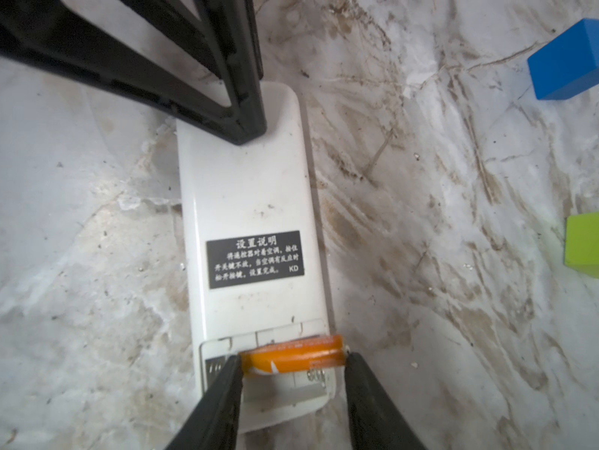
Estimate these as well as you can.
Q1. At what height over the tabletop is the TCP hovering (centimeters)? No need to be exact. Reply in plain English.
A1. The tool tip's height over the tabletop is 2 centimeters.

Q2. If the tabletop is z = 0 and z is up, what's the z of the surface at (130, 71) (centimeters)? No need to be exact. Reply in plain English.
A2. Relative to the tabletop, the height of the surface at (130, 71) is 5 centimeters.

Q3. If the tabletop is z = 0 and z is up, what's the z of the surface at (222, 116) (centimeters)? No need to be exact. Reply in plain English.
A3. The surface at (222, 116) is 3 centimeters above the tabletop.

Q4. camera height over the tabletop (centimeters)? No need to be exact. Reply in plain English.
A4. The camera is 12 centimeters above the tabletop.

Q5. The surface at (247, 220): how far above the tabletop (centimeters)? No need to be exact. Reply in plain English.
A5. Relative to the tabletop, the height of the surface at (247, 220) is 2 centimeters.

